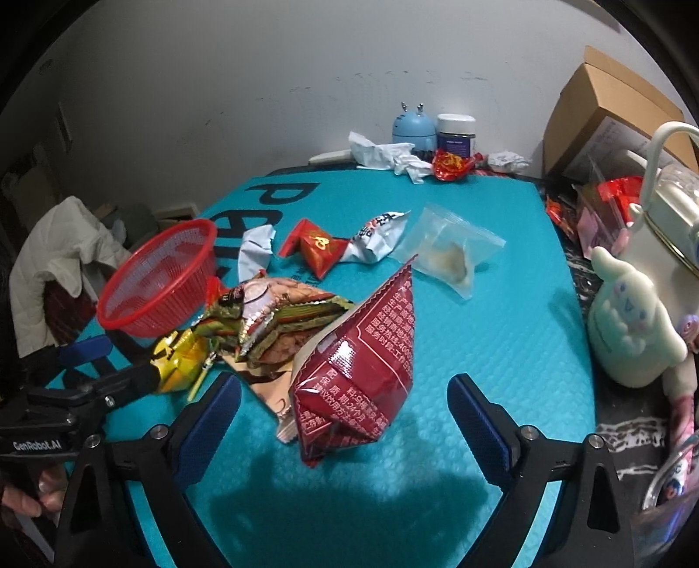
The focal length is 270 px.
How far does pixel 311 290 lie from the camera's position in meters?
0.155

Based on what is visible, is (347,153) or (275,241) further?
(347,153)

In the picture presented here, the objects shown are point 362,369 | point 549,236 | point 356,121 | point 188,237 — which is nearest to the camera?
point 362,369

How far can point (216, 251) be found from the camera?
1.135 feet

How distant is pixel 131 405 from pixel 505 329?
1.103 feet

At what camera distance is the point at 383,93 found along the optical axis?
0.407 m

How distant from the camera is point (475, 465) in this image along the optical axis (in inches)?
4.64

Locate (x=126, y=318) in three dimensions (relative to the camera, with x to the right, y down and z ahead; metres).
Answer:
(-0.196, 0.018, 0.183)

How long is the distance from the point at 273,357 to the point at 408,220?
0.233 meters

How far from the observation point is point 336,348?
0.098 metres

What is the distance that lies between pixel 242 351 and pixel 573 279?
11.98 inches

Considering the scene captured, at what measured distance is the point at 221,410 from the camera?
0.292 ft

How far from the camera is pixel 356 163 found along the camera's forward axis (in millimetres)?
477

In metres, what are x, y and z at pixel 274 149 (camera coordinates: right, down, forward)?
(-0.177, -0.375, 0.586)

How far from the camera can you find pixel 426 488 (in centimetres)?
11.7

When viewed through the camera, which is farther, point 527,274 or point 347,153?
point 347,153

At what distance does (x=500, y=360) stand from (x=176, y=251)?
394 mm
